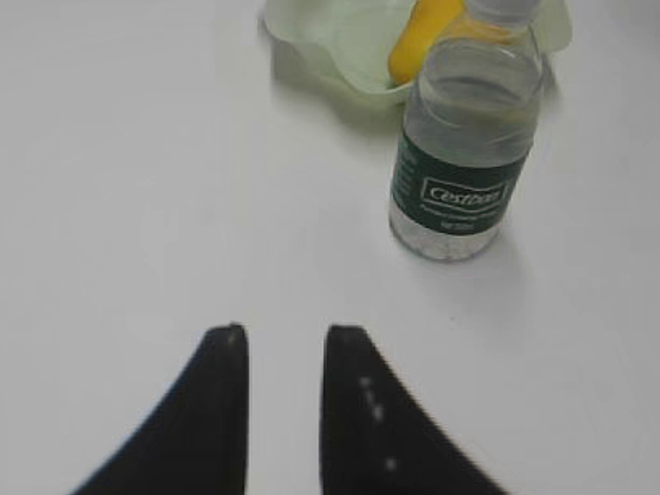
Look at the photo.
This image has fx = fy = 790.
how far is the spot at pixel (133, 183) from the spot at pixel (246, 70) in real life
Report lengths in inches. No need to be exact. 5in
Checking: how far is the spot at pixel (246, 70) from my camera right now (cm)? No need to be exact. 53cm
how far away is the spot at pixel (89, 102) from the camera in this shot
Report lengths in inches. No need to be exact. 20in
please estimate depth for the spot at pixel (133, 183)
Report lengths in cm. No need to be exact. 46cm
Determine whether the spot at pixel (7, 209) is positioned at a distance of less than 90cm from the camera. yes
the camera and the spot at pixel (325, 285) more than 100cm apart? no
